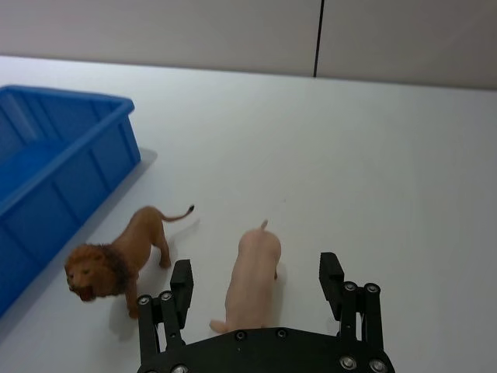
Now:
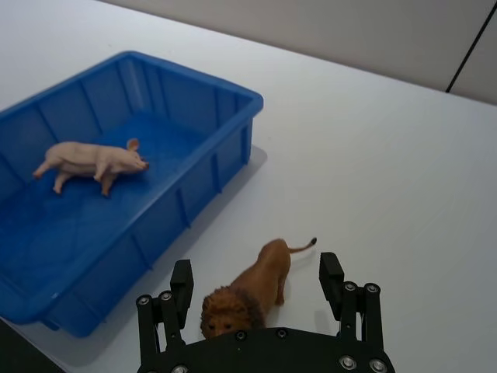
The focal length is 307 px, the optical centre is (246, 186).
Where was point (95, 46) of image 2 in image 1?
out of view
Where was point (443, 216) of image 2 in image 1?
[309, 168]
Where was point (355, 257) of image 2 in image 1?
[236, 216]
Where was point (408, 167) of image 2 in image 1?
[281, 138]
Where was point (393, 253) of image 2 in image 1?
[268, 205]
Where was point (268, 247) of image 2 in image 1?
[137, 214]
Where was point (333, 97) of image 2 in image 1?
[216, 97]
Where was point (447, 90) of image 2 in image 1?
[314, 75]
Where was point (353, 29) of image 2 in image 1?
[225, 40]
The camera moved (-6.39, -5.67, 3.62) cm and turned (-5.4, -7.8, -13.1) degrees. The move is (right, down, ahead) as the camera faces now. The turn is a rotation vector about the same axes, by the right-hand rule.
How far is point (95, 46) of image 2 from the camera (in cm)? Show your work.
Same point in image 1: out of view, so can't triangulate
Depth by eye ≈ 50.0 cm
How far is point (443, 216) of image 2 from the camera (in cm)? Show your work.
Same point in image 1: (309, 168)
Lens distortion: small
With the camera's turn undone = (309, 168) rotated by (5.4, 7.8, 13.1) degrees = (360, 158)
Parallax in x = 360 − 443 = -83 px
Pixels from centre = 360 − 246 = 114 px
Depth = (focal length × move right − pixels from centre × move ahead) / parallax = (307 × (-6.39) − 114 × 3.62) / (-83) = (-1961.73 − 412.68) / (-83) = -2374.41 / (-83) = 28.6 cm
